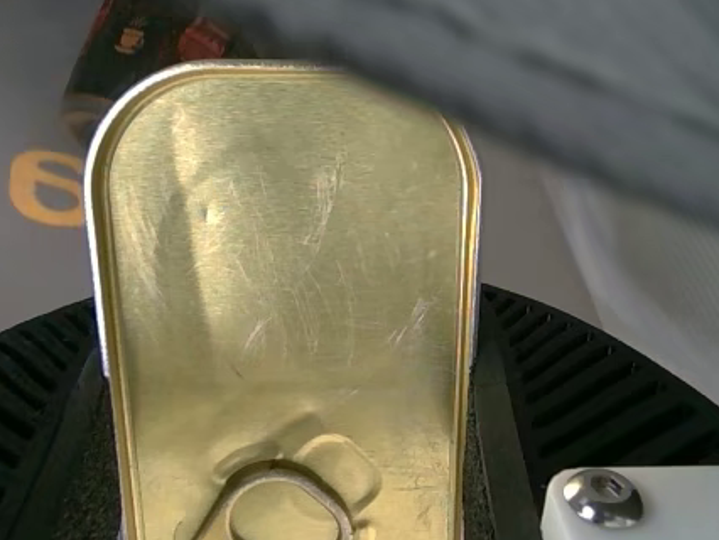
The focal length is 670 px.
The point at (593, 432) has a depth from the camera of 8.0 centimeters.
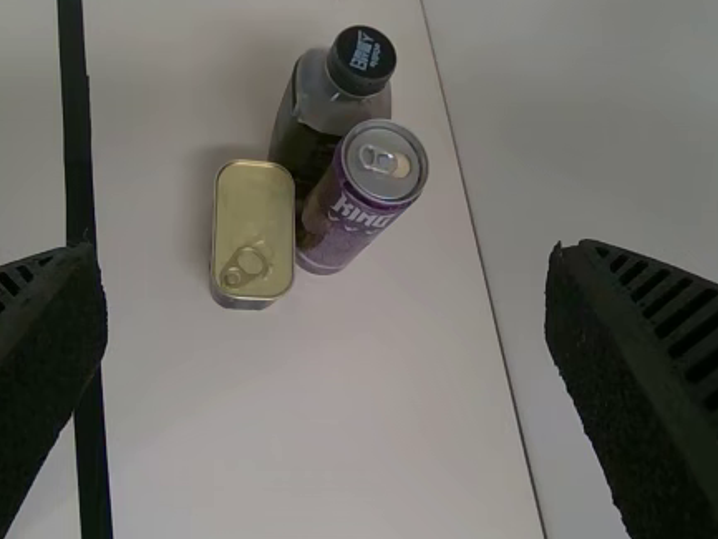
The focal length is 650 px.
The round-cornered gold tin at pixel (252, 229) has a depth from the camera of 45.3 centimeters.
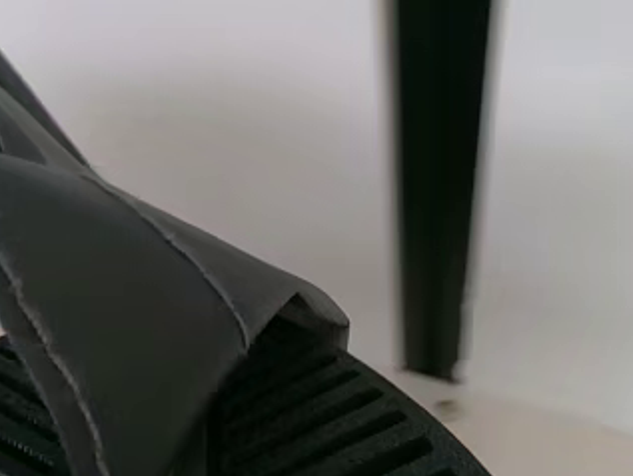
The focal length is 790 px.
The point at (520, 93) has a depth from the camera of 31.8 centimeters.
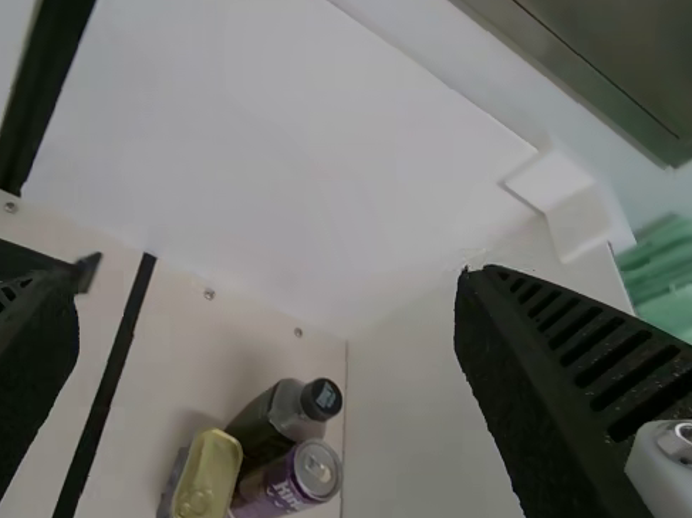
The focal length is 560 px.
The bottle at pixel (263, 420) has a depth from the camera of 55.9 centimeters.
